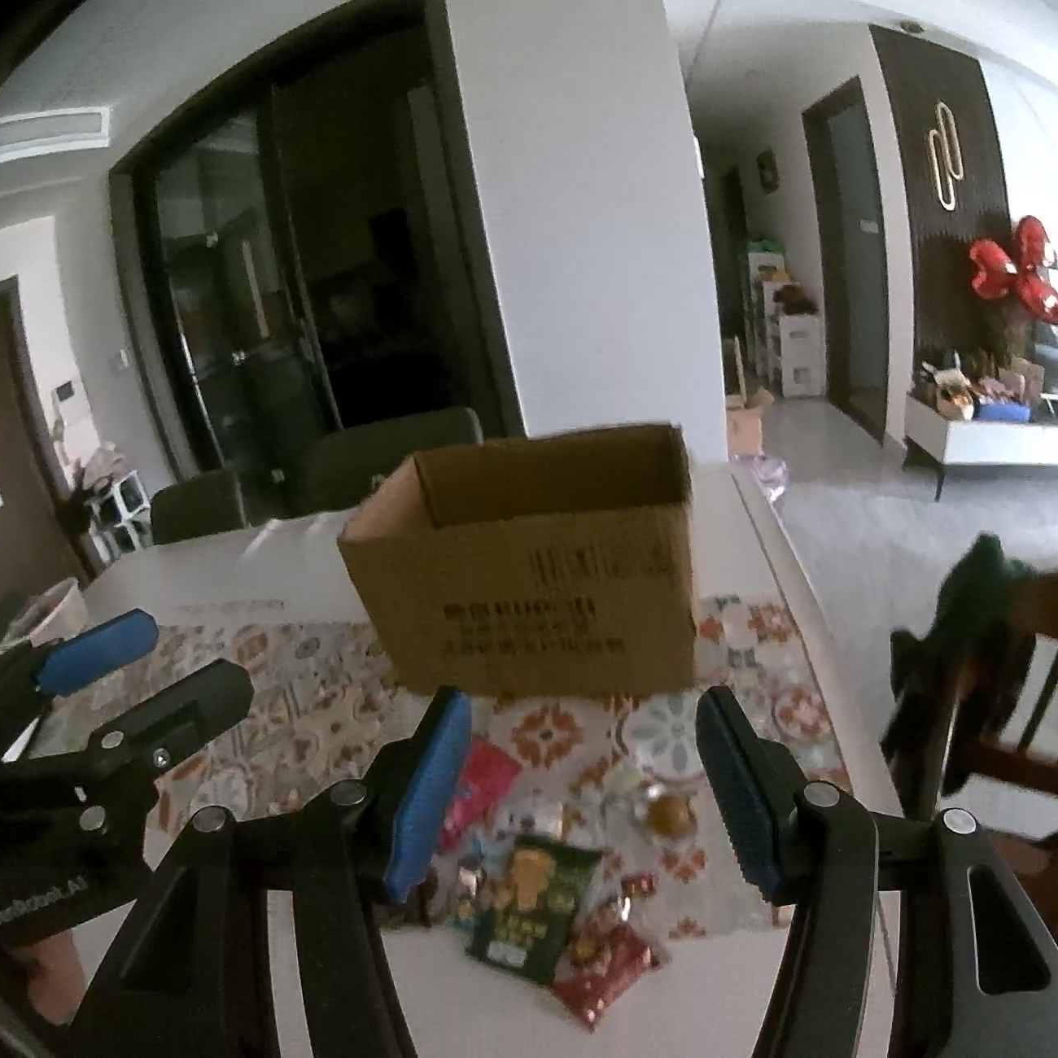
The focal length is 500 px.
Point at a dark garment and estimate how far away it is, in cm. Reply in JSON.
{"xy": [951, 652], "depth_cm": 33.0}
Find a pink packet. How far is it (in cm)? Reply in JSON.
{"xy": [479, 782], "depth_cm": 28.1}
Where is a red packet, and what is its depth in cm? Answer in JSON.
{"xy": [605, 961], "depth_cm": 18.5}
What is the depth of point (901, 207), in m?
1.503
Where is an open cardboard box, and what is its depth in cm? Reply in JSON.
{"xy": [536, 570], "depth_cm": 29.4}
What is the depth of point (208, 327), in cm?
136.9
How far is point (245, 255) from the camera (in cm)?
122.6
